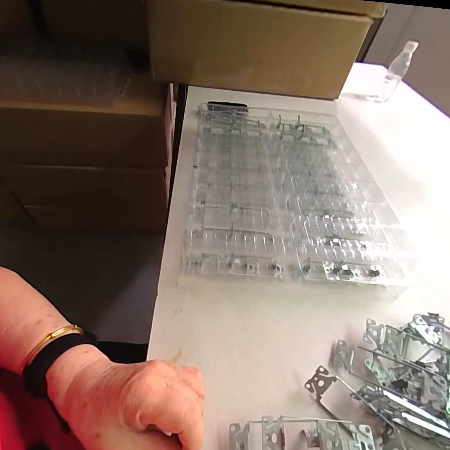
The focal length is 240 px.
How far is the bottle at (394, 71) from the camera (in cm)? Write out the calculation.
Edges: (413, 40), (379, 102)
Real span ≈ 23.6 cm
Apparent span = √((413 − 379)² + (102 − 40)²) = 71 px
Depth = focal length × real span ÷ apparent span = 240 × 23.6 ÷ 71 = 79.8 cm
